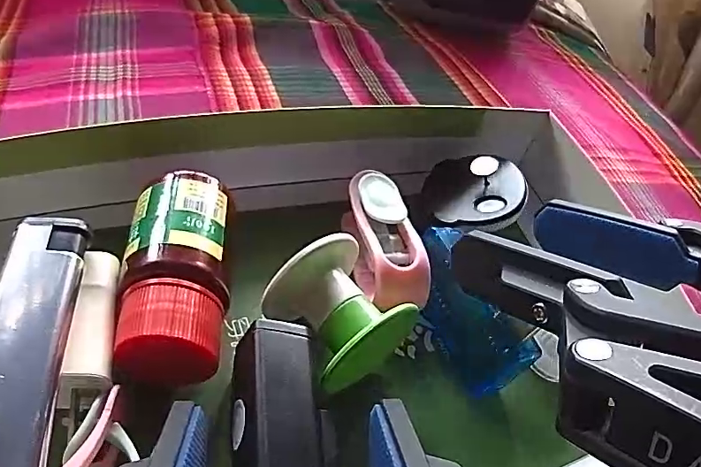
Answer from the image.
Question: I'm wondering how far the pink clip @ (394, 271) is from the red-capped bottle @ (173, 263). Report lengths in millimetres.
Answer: 66 mm

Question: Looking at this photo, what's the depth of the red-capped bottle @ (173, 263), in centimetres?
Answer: 13.8 cm

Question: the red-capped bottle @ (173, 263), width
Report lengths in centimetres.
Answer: 2.8 cm

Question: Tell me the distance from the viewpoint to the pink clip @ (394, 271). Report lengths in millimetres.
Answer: 161 mm

